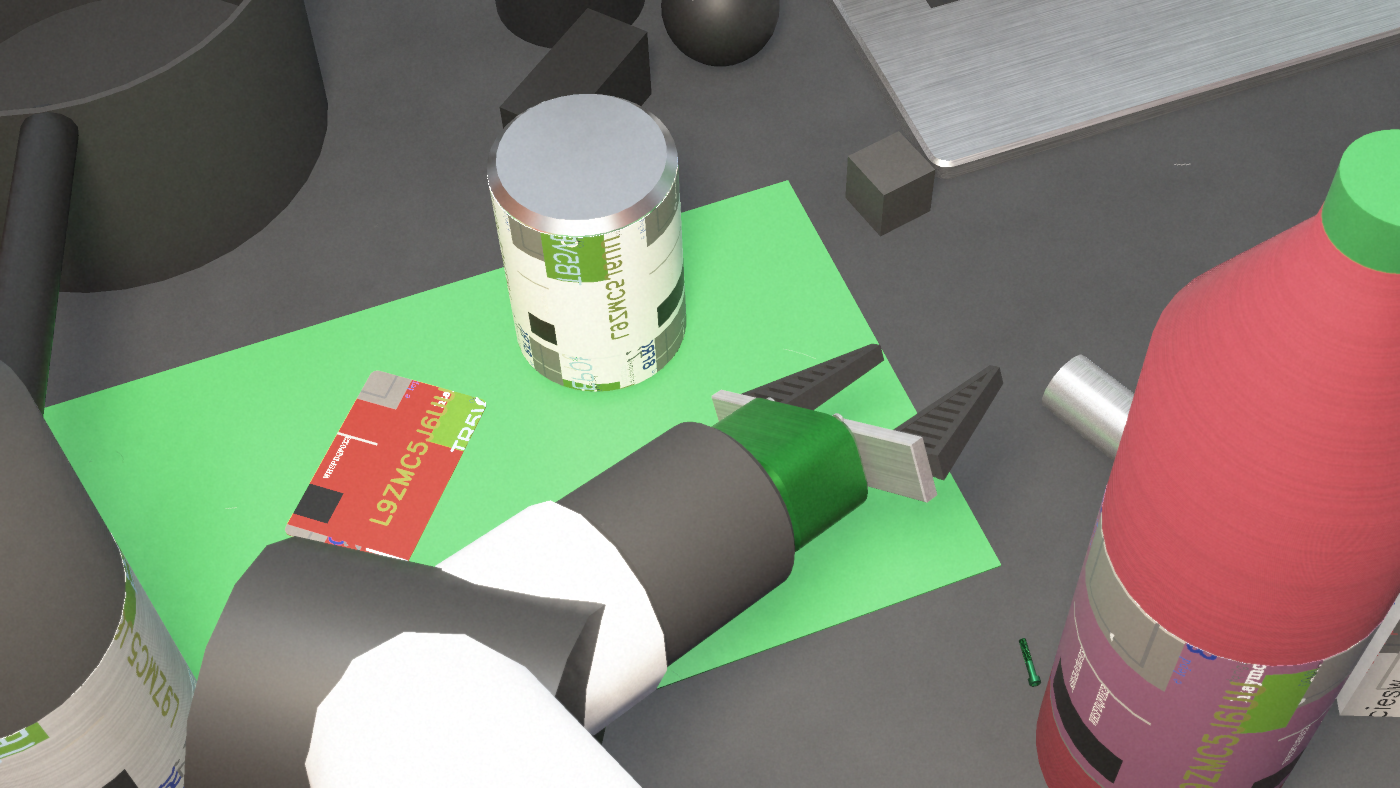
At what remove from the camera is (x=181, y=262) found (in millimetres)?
793

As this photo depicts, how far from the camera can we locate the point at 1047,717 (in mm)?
632

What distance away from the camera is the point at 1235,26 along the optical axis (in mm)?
855

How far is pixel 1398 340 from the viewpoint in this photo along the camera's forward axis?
417 mm

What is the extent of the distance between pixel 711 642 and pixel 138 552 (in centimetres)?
23.4

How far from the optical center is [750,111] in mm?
847

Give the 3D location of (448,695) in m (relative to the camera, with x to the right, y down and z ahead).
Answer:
(-0.061, 0.073, 0.430)

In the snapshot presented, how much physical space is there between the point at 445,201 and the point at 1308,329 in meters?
0.48

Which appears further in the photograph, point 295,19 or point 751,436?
point 295,19

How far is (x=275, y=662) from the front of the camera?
1.589ft

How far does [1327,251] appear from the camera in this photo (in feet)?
1.36

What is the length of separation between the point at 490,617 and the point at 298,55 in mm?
385

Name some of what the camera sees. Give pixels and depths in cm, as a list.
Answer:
- block [889, 183]: 78.1 cm
- card [387, 466]: 73.4 cm

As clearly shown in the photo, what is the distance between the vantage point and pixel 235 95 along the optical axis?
0.75m

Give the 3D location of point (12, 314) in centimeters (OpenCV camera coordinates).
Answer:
(-23.7, -2.7, 61.1)

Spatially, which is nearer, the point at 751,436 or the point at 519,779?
the point at 519,779

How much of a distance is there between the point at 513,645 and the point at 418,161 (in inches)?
15.75

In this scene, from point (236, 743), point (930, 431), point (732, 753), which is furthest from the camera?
point (732, 753)
